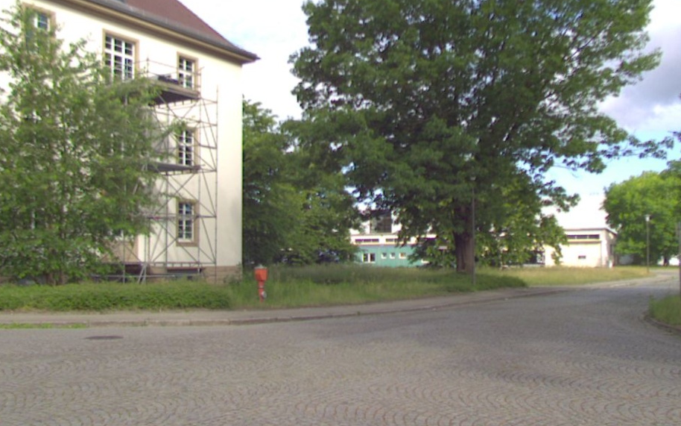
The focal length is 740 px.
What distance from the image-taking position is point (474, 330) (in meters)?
16.2

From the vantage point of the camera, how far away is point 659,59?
34.6 meters

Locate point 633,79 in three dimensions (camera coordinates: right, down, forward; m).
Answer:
(13.87, -6.14, 35.93)

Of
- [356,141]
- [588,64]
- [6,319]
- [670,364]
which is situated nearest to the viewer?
[670,364]

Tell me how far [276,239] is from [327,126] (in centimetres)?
2059

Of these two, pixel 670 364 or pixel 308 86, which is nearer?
pixel 670 364

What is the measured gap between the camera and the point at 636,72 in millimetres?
32815

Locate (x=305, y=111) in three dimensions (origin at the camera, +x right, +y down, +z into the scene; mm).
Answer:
(-1909, -5287, 40076)

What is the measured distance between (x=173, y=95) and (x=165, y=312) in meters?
13.3

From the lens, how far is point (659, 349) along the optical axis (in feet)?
42.7

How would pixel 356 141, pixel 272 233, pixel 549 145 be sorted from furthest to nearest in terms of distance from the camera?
pixel 272 233, pixel 549 145, pixel 356 141

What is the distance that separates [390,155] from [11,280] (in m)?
14.8

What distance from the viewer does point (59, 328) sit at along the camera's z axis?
58.5 feet

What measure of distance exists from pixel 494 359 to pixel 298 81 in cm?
2681

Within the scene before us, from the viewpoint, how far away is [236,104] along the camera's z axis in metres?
39.5

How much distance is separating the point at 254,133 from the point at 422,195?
24118mm

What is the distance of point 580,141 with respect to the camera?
34.4 meters

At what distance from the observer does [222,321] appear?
747 inches

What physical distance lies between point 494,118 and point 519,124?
4.10 feet

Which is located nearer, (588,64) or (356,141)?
(356,141)

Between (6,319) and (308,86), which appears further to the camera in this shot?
(308,86)

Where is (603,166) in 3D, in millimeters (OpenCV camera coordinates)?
(14208, -2409, 40844)

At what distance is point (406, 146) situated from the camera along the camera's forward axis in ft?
108
